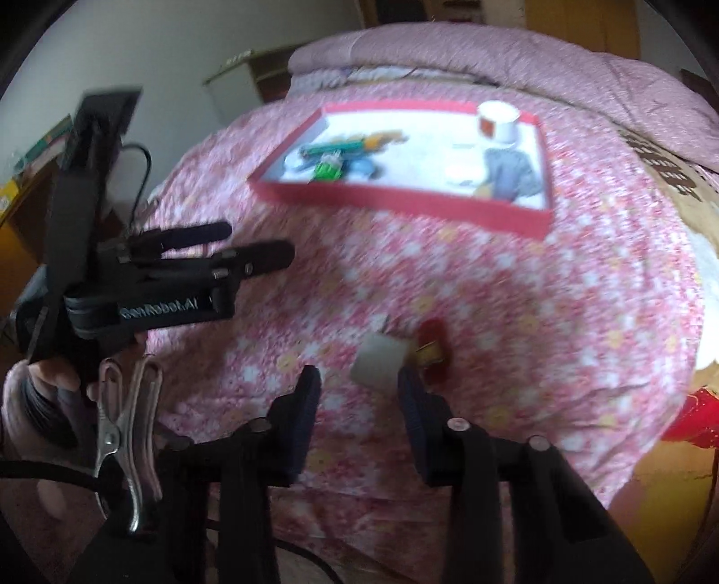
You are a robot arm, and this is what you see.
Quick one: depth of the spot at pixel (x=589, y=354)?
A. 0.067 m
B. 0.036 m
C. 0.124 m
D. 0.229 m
C.
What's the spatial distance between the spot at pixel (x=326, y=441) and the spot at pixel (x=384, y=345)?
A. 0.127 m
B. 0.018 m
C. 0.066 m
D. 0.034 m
C.
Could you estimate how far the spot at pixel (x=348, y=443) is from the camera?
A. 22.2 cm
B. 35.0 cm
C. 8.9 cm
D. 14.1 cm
D.
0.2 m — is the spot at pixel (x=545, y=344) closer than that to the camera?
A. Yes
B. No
A.
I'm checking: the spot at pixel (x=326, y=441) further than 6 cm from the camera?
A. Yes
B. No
A.
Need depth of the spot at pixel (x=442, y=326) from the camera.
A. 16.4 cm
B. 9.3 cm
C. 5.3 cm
A.
